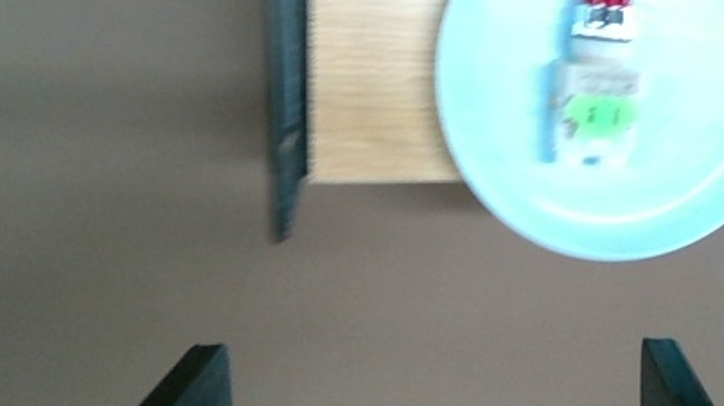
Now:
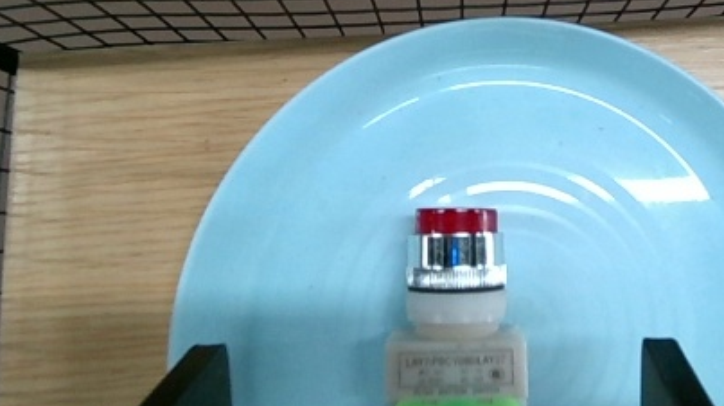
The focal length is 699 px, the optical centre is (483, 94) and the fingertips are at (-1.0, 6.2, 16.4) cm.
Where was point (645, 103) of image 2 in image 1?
out of view
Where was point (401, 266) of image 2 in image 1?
[566, 22]
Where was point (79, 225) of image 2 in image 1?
out of view
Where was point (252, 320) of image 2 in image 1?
[478, 45]
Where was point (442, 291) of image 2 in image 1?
[600, 39]
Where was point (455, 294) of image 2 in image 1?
[607, 41]
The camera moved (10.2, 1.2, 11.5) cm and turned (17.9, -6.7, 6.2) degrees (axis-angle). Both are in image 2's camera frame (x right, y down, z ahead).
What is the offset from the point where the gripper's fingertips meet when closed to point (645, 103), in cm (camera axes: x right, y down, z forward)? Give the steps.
In image 1: out of view, so can't triangulate
Estimated depth ≈ 21.5 cm
Right of the camera = (x - centre x) · depth / focal length = (645 - 483) · 21.5 / 699 = 5.0 cm
Down from the camera = (y - centre y) · depth / focal length = (103 - 94) · 21.5 / 699 = 0.3 cm
From the fingertips = (right, down, depth) - fingertips = (5.0, 0.3, 21.5) - (-1.0, 6.2, 16.4) = (6.0, -5.9, 5.1) cm
Between the fingers? no
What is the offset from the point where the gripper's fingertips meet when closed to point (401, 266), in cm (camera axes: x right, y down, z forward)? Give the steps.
In image 1: (566, 22)
Lens distortion: small
Without the rotation = (566, 22) rotated by (-17.9, 6.7, -6.2) degrees = (656, 230)
Disparity in x = 656 - 401 = 255 px
Pixels from centre = 656 - 483 = 173 px
Depth = (focal length · move right - pixels from centre · move ahead) / disparity = (699 · 10.2 - 173 · 11.5) / 255 = (7129.8 - 1989.5) / 255 = 5140.3 / 255 = 20.2 cm
Right of the camera = (x - centre x) · depth / focal length = (401 - 483) · 20.2 / 699 = -2.4 cm
Down from the camera = (y - centre y) · depth / focal length = (266 - 94) · 20.2 / 699 = 5.0 cm
From the fingertips = (right, down, depth) - fingertips = (-2.4, 5.0, 20.2) - (-1.0, 6.2, 16.4) = (-1.4, -1.2, 3.8) cm
Between the fingers? no
